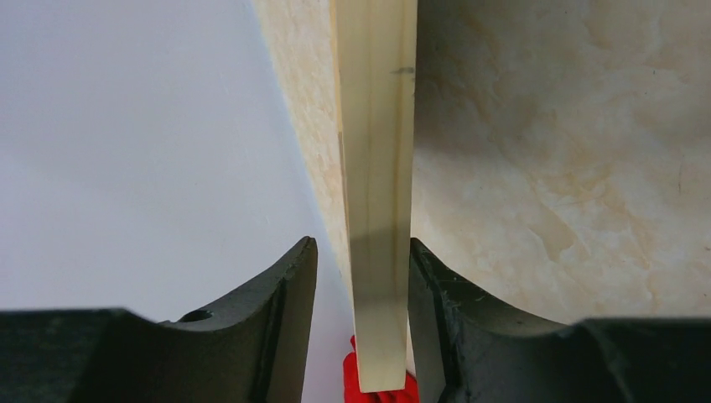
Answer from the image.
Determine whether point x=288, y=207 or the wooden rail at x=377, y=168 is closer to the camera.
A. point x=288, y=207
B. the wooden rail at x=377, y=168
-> B.
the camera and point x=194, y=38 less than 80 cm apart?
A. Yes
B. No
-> A.
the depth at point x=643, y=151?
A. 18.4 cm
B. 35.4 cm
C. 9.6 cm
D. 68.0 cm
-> A.
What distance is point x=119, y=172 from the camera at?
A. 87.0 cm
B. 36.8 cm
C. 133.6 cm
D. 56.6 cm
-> D.
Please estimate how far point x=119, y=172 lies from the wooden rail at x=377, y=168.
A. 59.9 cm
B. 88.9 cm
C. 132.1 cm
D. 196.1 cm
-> A.
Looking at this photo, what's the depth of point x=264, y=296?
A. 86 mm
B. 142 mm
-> A.
